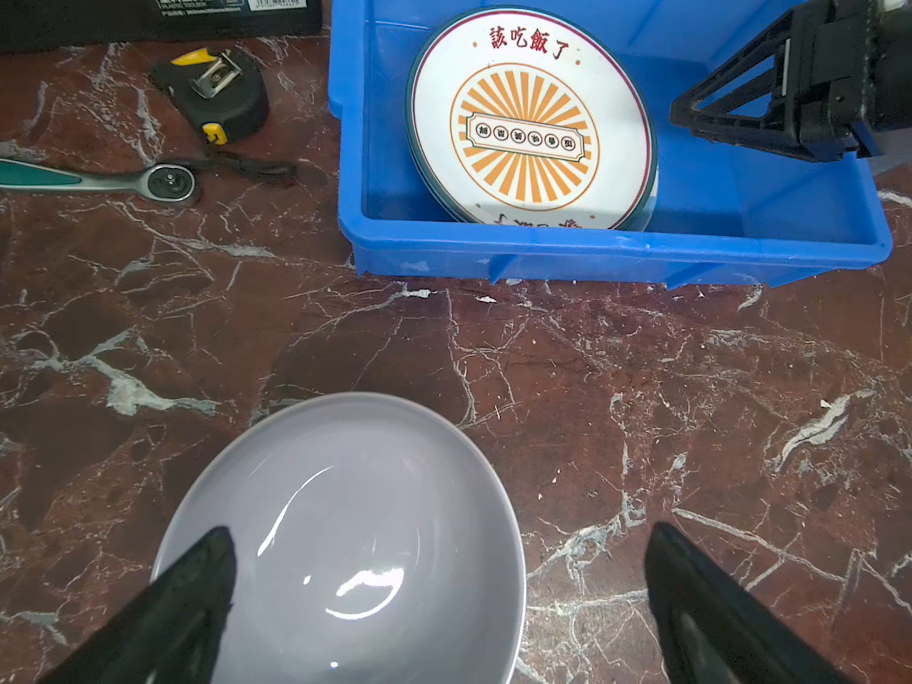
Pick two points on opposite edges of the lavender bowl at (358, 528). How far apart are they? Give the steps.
Physical size ≈ 15.1 cm
Opposite edges: (163, 538), (520, 538)
Size in the image = 520 − 163 = 357 px
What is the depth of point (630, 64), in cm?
41.3
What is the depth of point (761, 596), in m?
0.312
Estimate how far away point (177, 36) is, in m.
0.334
